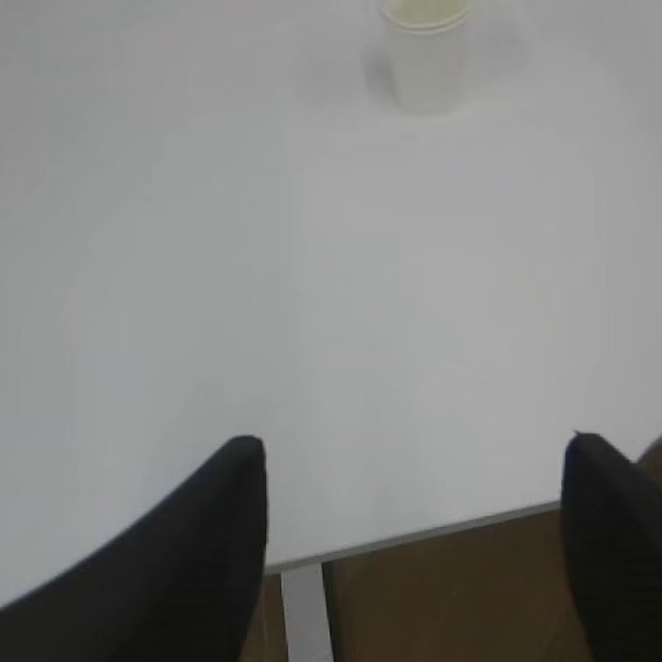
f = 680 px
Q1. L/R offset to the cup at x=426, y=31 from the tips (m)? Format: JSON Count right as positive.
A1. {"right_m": 0.012}

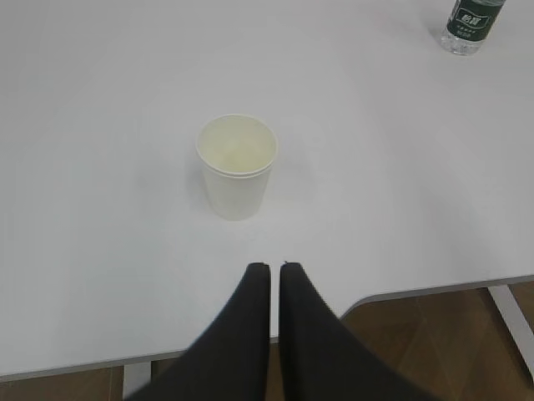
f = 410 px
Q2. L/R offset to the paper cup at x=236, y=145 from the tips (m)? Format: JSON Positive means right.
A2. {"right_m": -0.034}

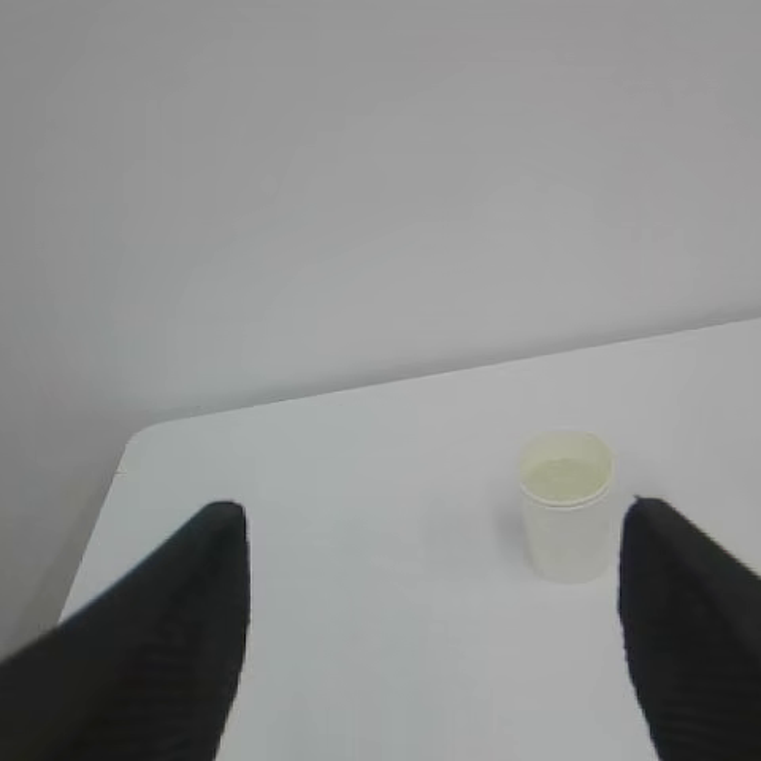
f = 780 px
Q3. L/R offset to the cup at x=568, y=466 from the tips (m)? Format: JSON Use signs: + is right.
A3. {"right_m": 0.100}

